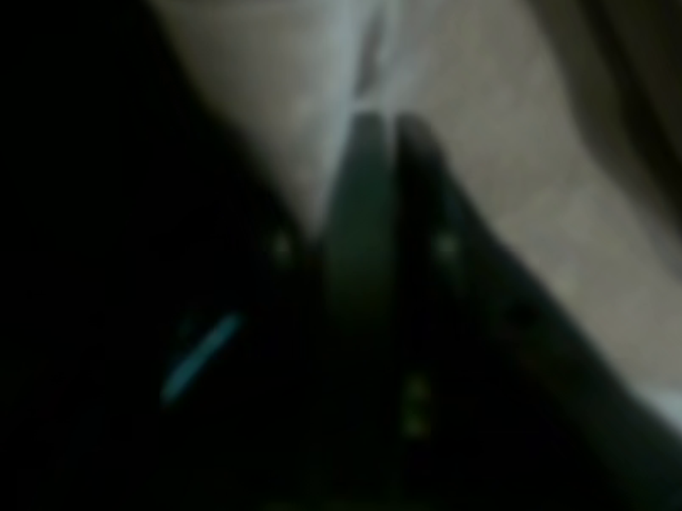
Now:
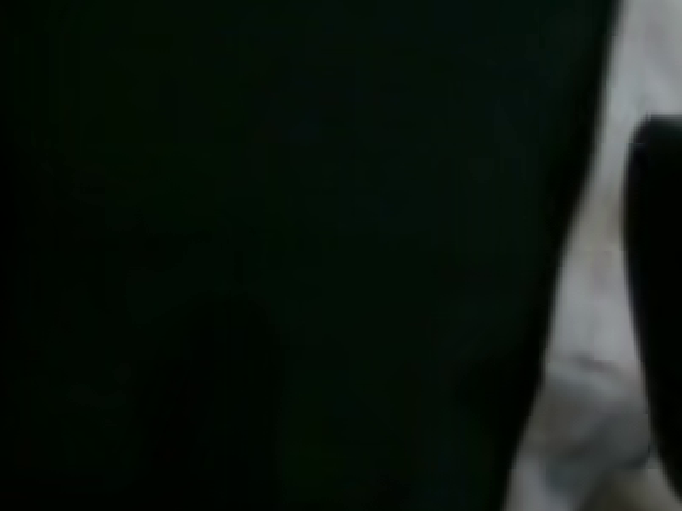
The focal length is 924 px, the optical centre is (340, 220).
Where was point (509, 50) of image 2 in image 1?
out of view
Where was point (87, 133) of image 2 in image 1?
out of view
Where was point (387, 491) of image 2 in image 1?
out of view
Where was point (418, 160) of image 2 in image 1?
out of view
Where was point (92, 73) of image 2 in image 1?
out of view
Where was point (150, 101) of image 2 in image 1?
out of view
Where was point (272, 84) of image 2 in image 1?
out of view
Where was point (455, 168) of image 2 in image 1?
out of view
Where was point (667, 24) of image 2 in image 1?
out of view
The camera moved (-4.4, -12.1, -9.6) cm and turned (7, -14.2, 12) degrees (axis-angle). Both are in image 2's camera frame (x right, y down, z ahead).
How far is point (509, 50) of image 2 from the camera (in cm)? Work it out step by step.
Match in image 1: out of view, so can't triangulate
Depth: about 22.6 cm
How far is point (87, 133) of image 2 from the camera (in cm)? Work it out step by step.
Match in image 1: out of view, so can't triangulate
Depth: about 22.2 cm
